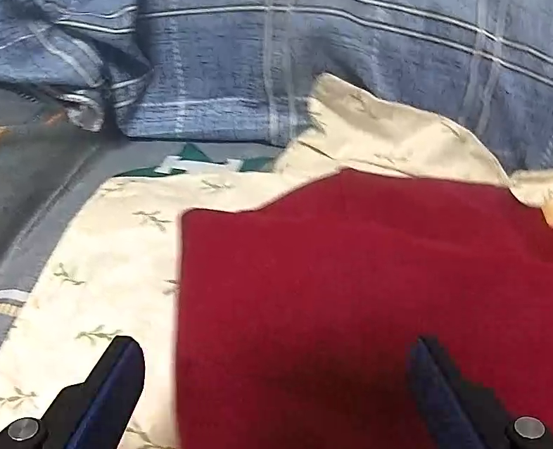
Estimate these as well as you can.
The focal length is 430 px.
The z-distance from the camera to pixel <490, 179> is 281 mm.
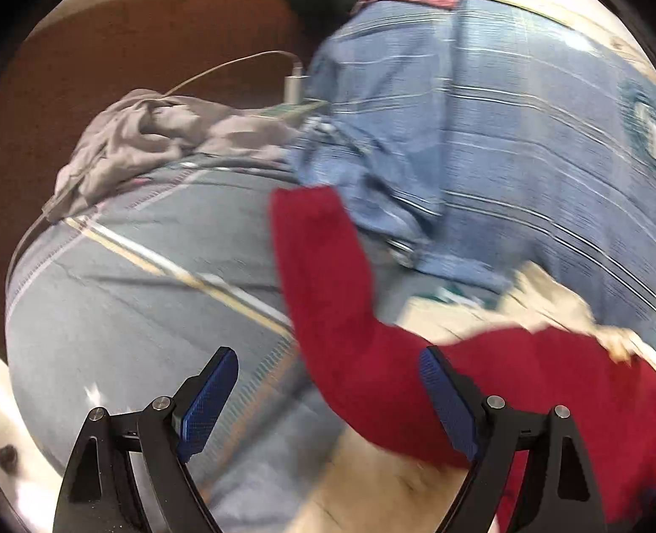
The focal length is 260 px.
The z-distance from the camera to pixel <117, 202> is 180 mm.
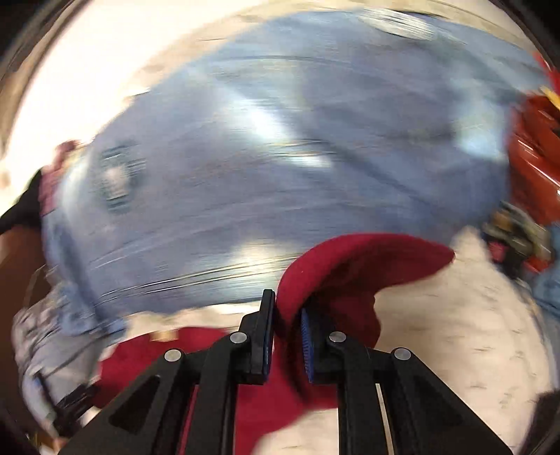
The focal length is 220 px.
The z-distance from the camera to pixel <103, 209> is 349 mm.
